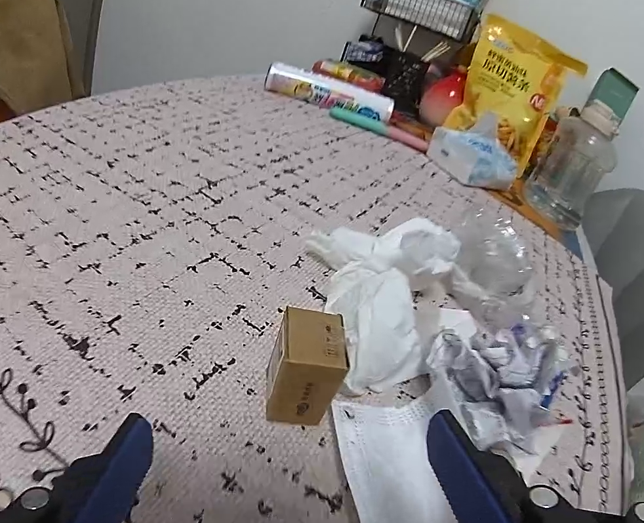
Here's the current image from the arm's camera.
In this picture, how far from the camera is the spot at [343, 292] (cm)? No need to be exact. Maybe 22 cm.
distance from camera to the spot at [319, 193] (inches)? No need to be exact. About 14 in from the camera.
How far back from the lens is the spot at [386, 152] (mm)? About 538 mm from the camera.
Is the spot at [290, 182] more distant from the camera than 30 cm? yes
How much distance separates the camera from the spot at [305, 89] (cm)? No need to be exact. Looks like 59 cm.
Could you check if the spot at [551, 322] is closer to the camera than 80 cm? yes
